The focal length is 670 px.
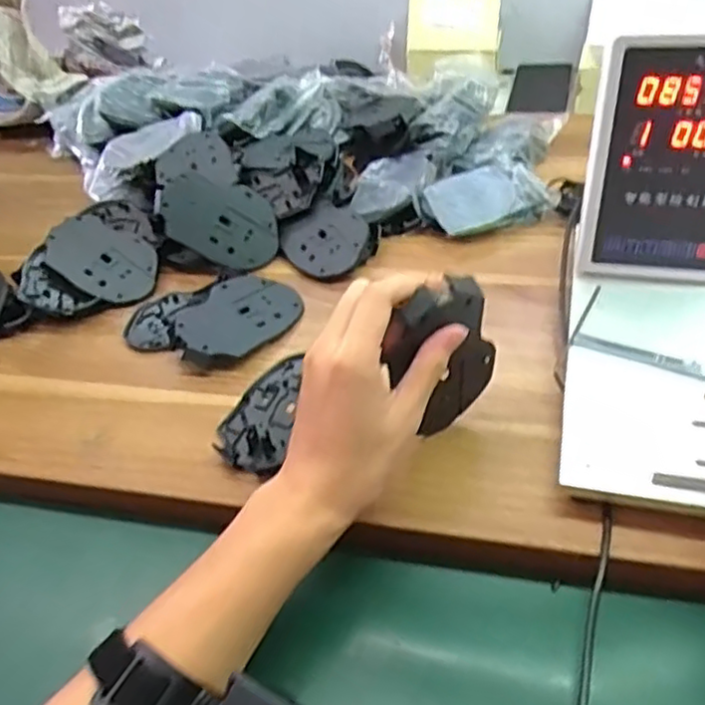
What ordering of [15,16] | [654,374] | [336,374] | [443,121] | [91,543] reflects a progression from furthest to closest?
[15,16] → [443,121] → [91,543] → [654,374] → [336,374]

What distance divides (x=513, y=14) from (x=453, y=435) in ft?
2.792

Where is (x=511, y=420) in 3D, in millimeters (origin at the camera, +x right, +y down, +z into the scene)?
(108, 46, 454)

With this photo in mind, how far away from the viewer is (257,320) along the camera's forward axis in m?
0.547

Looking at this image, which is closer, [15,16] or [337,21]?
[15,16]

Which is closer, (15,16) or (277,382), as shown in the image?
(277,382)

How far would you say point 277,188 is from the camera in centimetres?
66.1

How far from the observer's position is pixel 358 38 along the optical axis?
1090 millimetres

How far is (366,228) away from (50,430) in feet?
1.033

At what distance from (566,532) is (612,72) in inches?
11.44

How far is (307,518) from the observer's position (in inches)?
13.85

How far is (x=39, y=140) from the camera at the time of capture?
1015mm

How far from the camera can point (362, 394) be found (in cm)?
35.5

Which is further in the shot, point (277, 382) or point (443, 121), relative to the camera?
point (443, 121)

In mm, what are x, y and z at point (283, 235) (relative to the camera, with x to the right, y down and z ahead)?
(-66, -112, 638)

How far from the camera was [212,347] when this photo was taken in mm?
515

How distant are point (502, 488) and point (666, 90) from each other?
274 millimetres

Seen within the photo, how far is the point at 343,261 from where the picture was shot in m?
0.598

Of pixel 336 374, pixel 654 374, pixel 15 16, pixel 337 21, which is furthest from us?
pixel 337 21

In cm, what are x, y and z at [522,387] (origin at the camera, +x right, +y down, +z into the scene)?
(11.9, 2.5, 46.9)

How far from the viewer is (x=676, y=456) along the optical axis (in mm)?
380

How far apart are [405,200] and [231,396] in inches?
10.14

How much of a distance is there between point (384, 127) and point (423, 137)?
44 millimetres
